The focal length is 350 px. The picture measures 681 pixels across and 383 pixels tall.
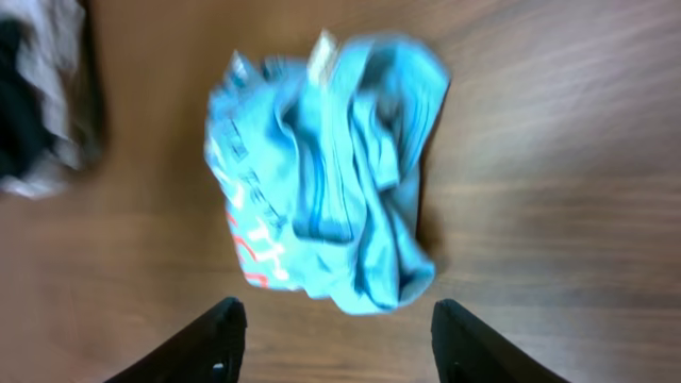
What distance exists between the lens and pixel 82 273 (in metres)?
0.630

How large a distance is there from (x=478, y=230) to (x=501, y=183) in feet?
0.124

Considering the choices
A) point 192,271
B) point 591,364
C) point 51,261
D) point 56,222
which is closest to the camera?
point 591,364

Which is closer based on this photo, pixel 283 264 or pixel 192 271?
pixel 283 264

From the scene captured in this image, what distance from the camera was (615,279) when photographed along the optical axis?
0.691 feet

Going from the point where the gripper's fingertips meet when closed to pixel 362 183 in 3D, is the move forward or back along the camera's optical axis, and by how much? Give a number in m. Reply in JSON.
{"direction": "forward", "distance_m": 0.132}

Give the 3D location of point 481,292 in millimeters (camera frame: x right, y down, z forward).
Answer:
(107, 76, 255)

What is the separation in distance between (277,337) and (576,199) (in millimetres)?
312

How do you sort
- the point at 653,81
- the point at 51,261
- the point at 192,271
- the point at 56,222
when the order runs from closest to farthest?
the point at 653,81
the point at 192,271
the point at 56,222
the point at 51,261

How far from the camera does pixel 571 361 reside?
0.753ft

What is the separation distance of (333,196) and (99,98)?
464 mm

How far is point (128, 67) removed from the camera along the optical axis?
0.456 metres

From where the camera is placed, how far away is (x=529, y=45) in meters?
0.217

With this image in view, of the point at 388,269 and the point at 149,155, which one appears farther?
the point at 149,155

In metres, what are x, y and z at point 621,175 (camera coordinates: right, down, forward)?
(0.168, -0.009, 0.202)

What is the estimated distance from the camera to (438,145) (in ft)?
0.840

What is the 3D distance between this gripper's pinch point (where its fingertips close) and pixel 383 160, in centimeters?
14.3

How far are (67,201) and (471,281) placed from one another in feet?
2.274

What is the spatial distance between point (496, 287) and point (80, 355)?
819 millimetres

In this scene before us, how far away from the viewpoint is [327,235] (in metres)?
0.244

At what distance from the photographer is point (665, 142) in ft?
0.623

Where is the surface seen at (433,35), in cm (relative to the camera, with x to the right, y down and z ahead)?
(6.9, -11.1, 24.7)

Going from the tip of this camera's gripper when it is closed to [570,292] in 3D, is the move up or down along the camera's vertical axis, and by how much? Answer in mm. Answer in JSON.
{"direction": "down", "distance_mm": 32}

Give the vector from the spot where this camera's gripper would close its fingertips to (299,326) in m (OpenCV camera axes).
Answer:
(-0.039, 0.106, 0.263)

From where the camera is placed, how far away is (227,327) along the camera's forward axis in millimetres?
82

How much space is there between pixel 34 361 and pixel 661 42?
125.0 centimetres

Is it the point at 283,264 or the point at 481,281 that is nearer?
the point at 481,281
